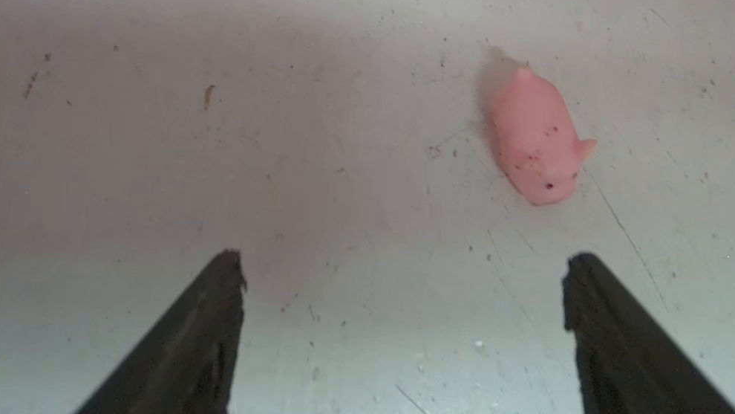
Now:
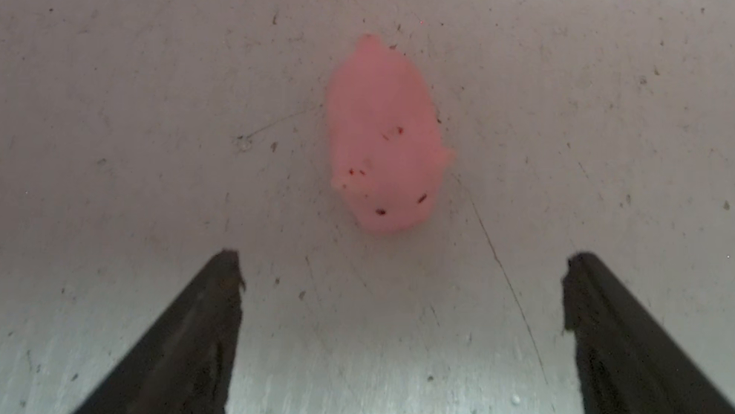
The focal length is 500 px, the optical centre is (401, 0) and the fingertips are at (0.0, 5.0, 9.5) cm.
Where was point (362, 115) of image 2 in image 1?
[529, 118]
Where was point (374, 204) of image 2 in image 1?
[545, 181]
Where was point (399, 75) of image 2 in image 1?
[547, 90]
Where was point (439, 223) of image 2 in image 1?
[576, 199]
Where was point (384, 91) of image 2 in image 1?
[541, 101]
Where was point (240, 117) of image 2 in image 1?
[429, 134]
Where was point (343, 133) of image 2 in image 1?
[517, 132]
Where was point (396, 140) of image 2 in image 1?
[553, 136]
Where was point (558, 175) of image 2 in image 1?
[654, 161]
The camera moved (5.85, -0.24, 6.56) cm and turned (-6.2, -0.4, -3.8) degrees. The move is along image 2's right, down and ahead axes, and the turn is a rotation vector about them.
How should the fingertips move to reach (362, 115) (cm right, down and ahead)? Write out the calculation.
Match in image 1: (529, 118)
Lens distortion: small
Without the rotation = (529, 118) rotated by (6.2, 0.4, 3.8) degrees = (524, 70)
Parallax in x = 524 - 362 = 162 px
Pixels from centre = 524 - 401 = 123 px
Depth = (focal length * move right - pixels from centre * move ahead) / parallax = (500 * 5.85 - 123 * 6.56) / 162 = (2925 - 806.88) / 162 = 2118.12 / 162 = 13.1 cm
Right of the camera ~ -1.0 cm
Down from the camera ~ 2.8 cm
Offset = (right, down, depth) - fingertips = (-1.0, 2.8, 13.1) - (0.0, 5.0, 9.5) = (-1.0, -2.2, 3.6) cm
Would the fingertips close on that exact spot? no
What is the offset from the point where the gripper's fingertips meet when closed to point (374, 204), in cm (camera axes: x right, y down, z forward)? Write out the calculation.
Match in image 1: (545, 181)
Lens distortion: small
Without the rotation = (545, 181) rotated by (6.2, 0.4, 3.8) degrees = (534, 131)
Parallax in x = 534 - 374 = 160 px
Pixels from centre = 534 - 401 = 133 px
Depth = (focal length * move right - pixels from centre * move ahead) / parallax = (500 * 5.85 - 133 * 6.56) / 160 = (2925 - 872.48) / 160 = 2052.52 / 160 = 12.8 cm
Right of the camera ~ -0.7 cm
Down from the camera ~ 4.9 cm
Offset = (right, down, depth) - fingertips = (-0.7, 4.9, 12.8) - (0.0, 5.0, 9.5) = (-0.7, -0.1, 3.3) cm
Would the fingertips close on that exact spot? no
